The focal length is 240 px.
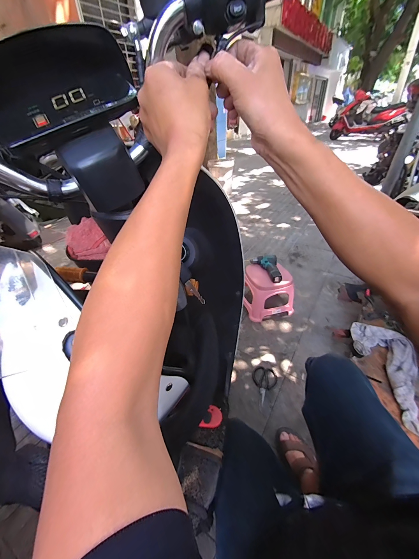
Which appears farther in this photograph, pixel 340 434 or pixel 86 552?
pixel 340 434

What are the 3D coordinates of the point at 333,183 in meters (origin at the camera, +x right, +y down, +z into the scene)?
(0.136, -0.106, 0.268)

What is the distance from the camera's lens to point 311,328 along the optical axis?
1.24m

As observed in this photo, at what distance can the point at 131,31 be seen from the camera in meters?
0.28

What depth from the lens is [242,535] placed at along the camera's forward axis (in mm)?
474

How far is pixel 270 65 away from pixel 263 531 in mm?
742

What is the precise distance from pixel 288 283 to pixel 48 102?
112.4 cm

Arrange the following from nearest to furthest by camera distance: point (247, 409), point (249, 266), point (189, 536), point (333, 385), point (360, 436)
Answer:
point (189, 536) < point (360, 436) < point (333, 385) < point (247, 409) < point (249, 266)

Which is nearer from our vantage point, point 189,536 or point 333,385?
point 189,536

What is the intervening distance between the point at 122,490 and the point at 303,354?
1131mm

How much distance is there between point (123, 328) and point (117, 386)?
36mm

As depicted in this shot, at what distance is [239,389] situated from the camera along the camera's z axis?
1.00 m

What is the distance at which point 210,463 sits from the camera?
579 mm

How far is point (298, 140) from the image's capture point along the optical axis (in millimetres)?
259

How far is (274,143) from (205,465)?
0.67 meters

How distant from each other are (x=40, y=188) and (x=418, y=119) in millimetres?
2445

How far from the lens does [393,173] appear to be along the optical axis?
2.00m

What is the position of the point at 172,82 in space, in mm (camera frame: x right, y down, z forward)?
(-37, -198, 246)

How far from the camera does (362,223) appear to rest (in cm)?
27.2

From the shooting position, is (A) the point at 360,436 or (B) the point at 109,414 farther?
(A) the point at 360,436

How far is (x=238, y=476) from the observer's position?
564 mm

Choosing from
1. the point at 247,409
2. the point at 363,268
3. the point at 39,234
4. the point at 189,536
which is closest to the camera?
the point at 189,536

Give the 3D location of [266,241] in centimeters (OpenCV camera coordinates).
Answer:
(46.4, -31.2, 199.0)
